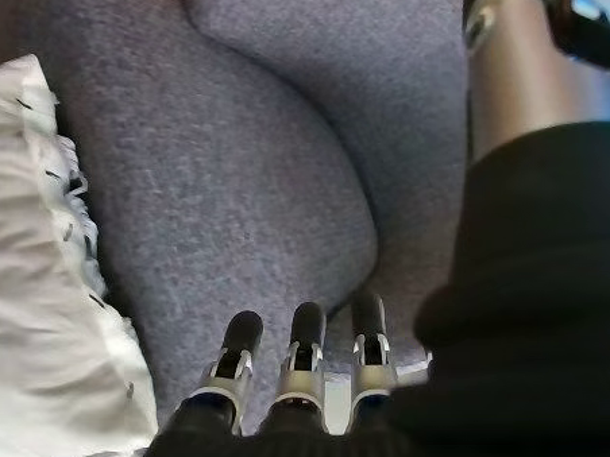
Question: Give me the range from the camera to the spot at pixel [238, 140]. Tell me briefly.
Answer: I'd say 578 millimetres.

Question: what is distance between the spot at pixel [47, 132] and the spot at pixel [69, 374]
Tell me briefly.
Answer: They're about 235 millimetres apart.

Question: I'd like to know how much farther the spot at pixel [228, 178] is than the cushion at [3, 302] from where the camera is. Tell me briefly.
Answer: By about 175 millimetres.

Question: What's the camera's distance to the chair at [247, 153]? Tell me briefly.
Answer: Roughly 583 millimetres.

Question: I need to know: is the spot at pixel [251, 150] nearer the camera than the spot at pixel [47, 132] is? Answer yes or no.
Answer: No.

